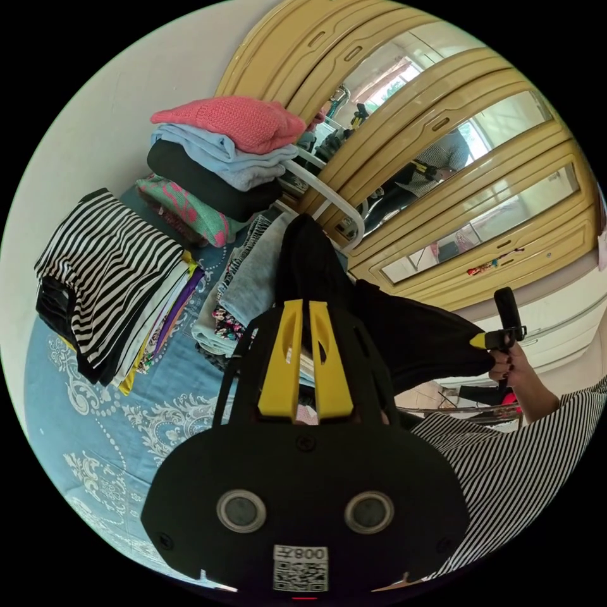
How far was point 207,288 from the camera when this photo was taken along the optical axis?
0.59 meters

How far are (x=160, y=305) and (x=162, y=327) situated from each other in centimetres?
13.9

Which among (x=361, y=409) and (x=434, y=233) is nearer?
(x=361, y=409)

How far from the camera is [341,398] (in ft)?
0.22

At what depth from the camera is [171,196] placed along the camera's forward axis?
394 mm

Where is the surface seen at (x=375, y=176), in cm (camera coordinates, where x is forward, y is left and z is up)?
(68.5, -33.5, 64.0)

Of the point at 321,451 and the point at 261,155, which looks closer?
the point at 321,451

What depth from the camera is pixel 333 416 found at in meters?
0.06

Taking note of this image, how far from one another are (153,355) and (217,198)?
0.51m

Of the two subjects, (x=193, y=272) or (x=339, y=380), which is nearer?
(x=339, y=380)

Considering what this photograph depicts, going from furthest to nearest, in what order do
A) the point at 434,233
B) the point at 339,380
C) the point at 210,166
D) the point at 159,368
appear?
the point at 434,233 > the point at 159,368 > the point at 210,166 > the point at 339,380

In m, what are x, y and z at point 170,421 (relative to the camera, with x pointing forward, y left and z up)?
(0.434, 0.481, -0.397)

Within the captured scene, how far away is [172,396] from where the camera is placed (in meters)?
0.47

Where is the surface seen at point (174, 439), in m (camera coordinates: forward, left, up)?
(0.421, 0.475, -0.469)

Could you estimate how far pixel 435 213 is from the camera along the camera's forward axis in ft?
2.33

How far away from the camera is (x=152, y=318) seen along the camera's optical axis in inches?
12.97

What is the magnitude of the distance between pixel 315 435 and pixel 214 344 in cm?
32.6

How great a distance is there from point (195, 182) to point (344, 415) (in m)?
0.61

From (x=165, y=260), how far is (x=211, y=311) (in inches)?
6.41

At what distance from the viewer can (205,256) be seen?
0.61 metres

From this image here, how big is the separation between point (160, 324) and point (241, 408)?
0.55 metres

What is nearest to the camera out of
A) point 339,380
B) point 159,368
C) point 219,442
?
point 219,442

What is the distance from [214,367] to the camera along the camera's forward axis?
22.06 inches
